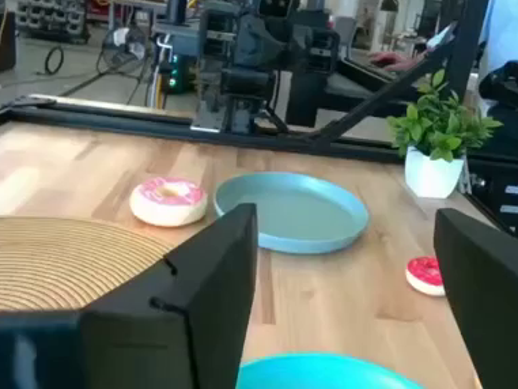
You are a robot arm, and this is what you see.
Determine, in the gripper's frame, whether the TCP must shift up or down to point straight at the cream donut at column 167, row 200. down
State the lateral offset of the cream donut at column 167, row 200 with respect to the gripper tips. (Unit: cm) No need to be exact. 15 to the left
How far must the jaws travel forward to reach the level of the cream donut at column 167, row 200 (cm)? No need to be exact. 30
